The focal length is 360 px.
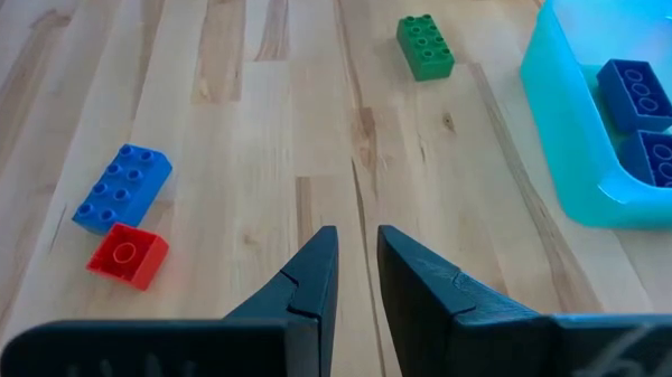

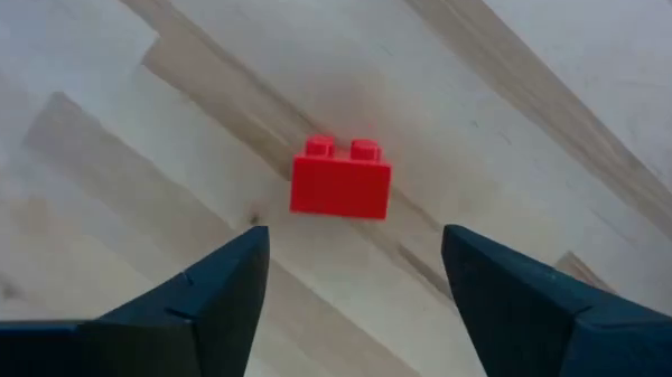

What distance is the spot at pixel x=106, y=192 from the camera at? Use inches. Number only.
6.1

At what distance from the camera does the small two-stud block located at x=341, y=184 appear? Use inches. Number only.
4.7

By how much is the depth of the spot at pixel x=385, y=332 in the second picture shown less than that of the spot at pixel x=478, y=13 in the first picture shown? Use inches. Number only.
8.3

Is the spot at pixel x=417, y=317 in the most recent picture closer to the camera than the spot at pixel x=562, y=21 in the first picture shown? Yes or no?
Yes.

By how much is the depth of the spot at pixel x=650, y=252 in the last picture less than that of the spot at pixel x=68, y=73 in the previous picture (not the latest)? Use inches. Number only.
6.7

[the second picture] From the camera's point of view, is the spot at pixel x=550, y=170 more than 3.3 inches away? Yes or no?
Yes.

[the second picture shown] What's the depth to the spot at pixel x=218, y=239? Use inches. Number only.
6.2

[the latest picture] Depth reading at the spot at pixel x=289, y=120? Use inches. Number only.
5.7

